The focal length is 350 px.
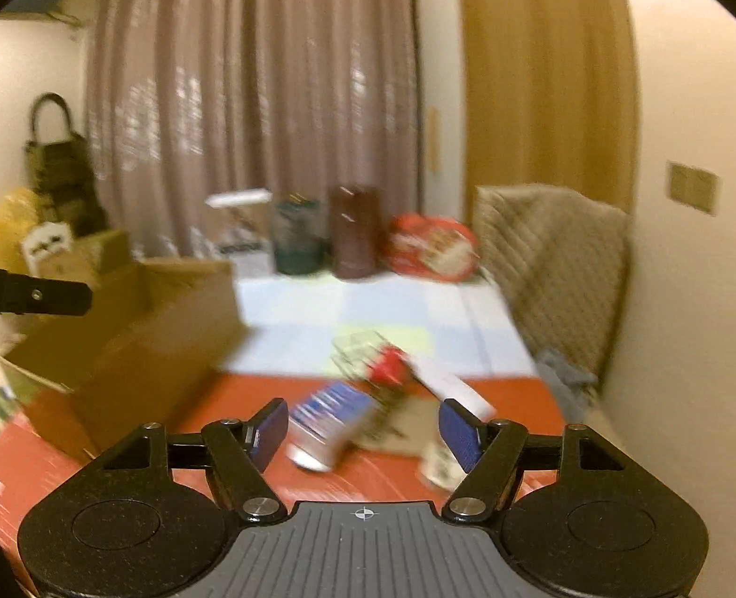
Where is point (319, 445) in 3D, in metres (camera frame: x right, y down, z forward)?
(-0.045, 0.134, 0.303)

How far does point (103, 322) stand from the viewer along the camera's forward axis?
1.499 ft

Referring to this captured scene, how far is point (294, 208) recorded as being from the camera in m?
0.713

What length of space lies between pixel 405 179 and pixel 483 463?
161.8 cm

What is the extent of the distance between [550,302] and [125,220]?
82.52 inches

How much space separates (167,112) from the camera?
1412 millimetres

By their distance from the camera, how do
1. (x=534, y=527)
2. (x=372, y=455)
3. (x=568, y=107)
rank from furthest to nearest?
1. (x=568, y=107)
2. (x=372, y=455)
3. (x=534, y=527)

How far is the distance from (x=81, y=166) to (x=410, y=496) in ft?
7.576

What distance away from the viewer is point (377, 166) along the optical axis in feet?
5.052

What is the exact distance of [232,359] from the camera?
0.494 meters

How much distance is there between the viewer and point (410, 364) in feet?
1.414

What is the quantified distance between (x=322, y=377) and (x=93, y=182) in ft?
6.952

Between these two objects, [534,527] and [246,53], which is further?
[246,53]

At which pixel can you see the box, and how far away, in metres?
(144, 334), 0.324 metres

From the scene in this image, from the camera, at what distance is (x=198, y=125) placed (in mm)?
1450

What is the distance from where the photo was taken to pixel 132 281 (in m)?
0.526

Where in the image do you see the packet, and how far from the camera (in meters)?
(332,418), 0.321 meters

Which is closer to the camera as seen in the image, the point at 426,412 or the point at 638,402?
the point at 426,412

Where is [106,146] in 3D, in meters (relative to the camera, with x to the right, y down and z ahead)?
(-1.506, -0.917, 1.480)
